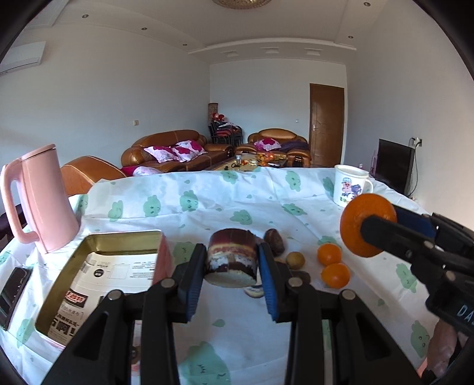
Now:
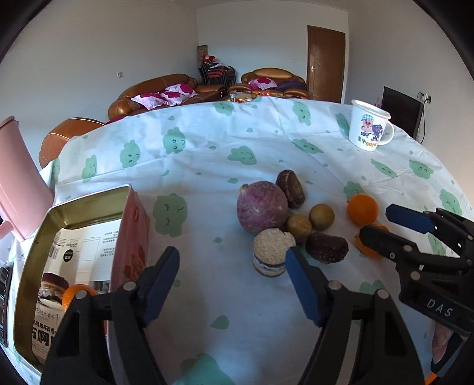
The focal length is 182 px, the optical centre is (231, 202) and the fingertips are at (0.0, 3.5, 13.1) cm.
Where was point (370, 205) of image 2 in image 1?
[336, 251]
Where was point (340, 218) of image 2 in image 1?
[310, 261]
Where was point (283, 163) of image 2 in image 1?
[273, 224]
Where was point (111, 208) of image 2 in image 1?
[141, 246]
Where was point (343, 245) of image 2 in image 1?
[308, 277]
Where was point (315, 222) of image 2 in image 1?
[290, 263]
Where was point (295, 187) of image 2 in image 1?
[276, 240]
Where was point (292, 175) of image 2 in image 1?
[275, 232]
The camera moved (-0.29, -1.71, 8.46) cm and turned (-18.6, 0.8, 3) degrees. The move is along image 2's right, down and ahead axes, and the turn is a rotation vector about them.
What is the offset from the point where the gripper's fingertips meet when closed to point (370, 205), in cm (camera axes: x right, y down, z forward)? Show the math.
In image 1: (336, 251)
Lens distortion: too large to triangulate
Depth ≈ 15.6 cm
Right of the camera ≈ 15.2 cm
Down from the camera ≈ 0.3 cm
Offset = (right, down, depth) - fingertips = (15.2, 0.3, 15.6) - (0.0, 3.5, 13.1) = (15.2, -3.2, 2.5) cm
Would closing now pinch that exact spot? no
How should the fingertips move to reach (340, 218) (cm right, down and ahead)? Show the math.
In image 1: (310, 261)
Lens distortion: too large to triangulate
Depth ≈ 17.8 cm
Right of the camera ≈ 12.2 cm
Down from the camera ≈ 1.8 cm
Offset = (right, down, depth) - fingertips = (12.2, 1.8, 17.8) - (0.0, 3.5, 13.1) = (12.2, -1.7, 4.7) cm
Would closing now pinch that exact spot? no
